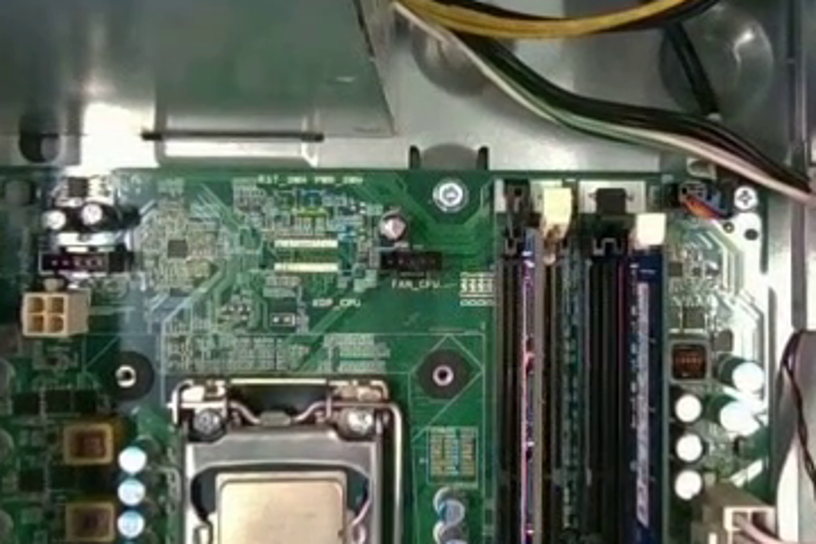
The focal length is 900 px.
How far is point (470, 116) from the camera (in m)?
0.23
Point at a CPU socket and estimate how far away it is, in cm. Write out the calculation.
Pixel: (284, 456)
Edges: (184, 522), (379, 522)
Size in the image = 379 − 184 = 195 px
Physical size ≈ 4.5 cm
Depth = focal length × physical size ÷ size in the image = 900 × 4.5 ÷ 195 = 20.8 cm
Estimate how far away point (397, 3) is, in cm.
20.6
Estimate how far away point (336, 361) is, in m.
0.22
